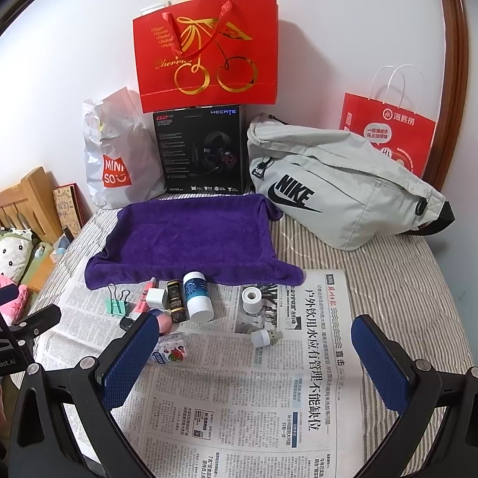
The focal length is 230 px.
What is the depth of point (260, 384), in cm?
24.7
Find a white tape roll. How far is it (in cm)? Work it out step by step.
Pixel: (251, 294)
Edges: (251, 286), (252, 313)
Size in pixels = √((252 − 251)² + (313 − 286)²) = 27 px
Actual size ≈ 4.0 cm
Distance from the camera = focal length × actual size ÷ size in pixels = 230 × 4.0 ÷ 27 = 34.1 cm
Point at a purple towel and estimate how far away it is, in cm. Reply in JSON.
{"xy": [218, 236], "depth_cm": 44.8}
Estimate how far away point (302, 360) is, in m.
0.271
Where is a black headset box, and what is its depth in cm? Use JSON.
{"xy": [202, 146], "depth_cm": 48.1}
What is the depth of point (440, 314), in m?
0.304
